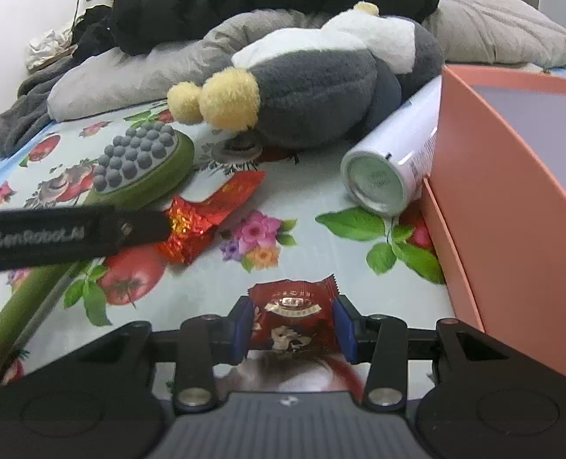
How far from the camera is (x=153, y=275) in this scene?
23.7 cm

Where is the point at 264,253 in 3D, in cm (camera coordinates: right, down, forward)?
(-1.3, 1.7, 23.9)

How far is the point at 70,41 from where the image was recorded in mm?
1240

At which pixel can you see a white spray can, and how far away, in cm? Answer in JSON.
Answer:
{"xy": [395, 165], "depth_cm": 20.9}

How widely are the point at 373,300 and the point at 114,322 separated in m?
0.18

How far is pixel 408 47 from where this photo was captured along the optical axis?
0.28 metres

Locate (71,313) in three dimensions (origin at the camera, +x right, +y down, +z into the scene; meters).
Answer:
(-0.175, 0.069, 0.222)

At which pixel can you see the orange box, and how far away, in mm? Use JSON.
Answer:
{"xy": [522, 235], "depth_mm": 106}

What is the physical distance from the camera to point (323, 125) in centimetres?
25.2

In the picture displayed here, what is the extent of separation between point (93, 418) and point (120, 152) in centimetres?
28.6

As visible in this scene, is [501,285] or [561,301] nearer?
[561,301]

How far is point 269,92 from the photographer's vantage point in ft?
0.71

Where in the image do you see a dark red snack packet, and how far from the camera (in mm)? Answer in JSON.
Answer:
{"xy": [292, 320], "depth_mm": 143}

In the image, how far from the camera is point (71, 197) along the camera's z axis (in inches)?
12.85

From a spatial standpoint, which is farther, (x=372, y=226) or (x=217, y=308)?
(x=372, y=226)

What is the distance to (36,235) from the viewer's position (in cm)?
10.1

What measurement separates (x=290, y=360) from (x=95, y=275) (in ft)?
0.60

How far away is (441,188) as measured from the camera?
0.645ft

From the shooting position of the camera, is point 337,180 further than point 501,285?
Yes

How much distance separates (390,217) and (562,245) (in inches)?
6.67
